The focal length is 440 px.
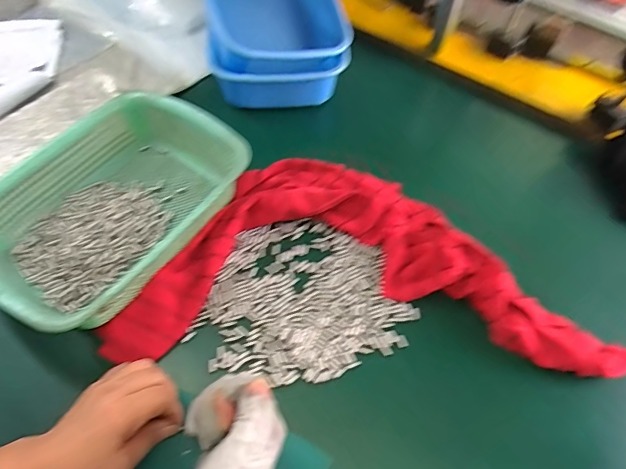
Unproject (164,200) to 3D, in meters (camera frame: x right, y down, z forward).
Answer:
(-0.192, -0.044, 0.556)

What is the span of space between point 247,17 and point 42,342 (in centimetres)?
64.7

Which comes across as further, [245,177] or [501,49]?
[501,49]

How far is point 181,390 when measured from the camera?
0.434m

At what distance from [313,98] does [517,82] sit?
34.2 centimetres

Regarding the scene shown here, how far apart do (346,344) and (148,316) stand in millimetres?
213

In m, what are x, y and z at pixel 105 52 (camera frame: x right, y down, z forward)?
(-0.356, -0.312, 0.729)

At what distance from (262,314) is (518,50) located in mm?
603

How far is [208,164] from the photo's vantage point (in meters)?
0.564

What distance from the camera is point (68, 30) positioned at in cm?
74.1

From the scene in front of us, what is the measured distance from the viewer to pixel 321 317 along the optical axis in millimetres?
490

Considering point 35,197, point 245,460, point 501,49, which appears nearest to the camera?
point 245,460

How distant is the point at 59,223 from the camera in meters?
0.507

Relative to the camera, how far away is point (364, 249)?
1.773ft

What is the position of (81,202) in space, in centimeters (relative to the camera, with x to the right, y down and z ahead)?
(-29.1, -4.0, 53.4)

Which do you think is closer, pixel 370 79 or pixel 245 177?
pixel 245 177

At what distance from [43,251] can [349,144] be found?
1.597ft

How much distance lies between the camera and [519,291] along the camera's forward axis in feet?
1.640

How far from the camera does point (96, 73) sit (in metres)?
0.620

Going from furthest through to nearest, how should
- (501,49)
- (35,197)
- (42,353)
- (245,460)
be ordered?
(501,49), (35,197), (42,353), (245,460)

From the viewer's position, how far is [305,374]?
453 mm

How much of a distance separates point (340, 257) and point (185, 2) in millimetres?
575

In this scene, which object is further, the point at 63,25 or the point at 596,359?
the point at 63,25
